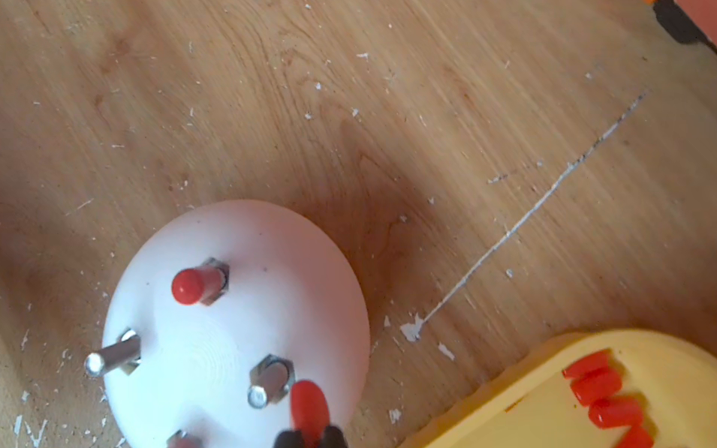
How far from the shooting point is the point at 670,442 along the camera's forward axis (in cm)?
28.1

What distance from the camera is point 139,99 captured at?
0.308m

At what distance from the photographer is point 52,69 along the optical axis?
312 mm

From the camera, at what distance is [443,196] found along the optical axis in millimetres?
294

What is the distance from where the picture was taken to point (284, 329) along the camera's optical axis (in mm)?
183

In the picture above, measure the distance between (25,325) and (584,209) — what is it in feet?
1.120

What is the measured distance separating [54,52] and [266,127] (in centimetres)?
15.7

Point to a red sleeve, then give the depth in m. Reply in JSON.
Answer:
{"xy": [308, 405], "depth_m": 0.106}

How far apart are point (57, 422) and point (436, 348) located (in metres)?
0.233

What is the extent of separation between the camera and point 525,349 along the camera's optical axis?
0.289 m

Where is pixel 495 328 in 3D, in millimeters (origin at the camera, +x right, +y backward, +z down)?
(73, -291, 51)

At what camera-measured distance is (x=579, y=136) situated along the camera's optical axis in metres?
0.290

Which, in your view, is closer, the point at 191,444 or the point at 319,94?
the point at 191,444

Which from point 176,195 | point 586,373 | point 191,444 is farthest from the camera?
point 176,195

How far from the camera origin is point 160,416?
18.4cm

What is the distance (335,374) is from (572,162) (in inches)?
7.16

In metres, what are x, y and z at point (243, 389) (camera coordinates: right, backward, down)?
(-0.040, -0.176, 0.052)

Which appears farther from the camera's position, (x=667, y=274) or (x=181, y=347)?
(x=667, y=274)
